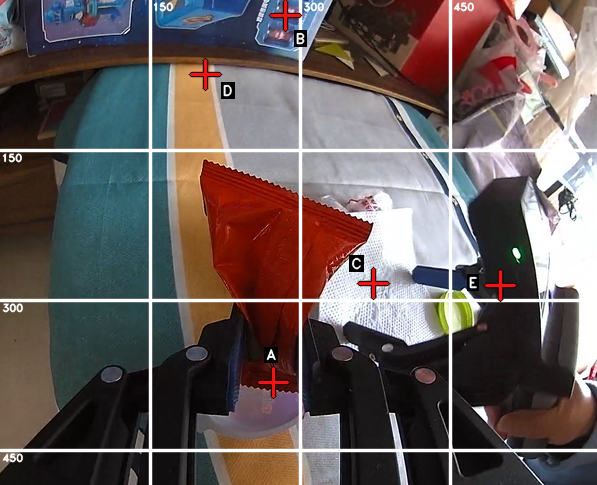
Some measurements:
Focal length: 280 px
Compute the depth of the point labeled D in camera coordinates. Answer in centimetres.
It's about 28.3 cm away.
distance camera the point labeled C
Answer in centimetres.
23.1 cm or so.
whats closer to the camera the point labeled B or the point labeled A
the point labeled A
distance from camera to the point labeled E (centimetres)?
I'd estimate 9.9 cm.
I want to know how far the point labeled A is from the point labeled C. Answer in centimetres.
15.0 cm or so.
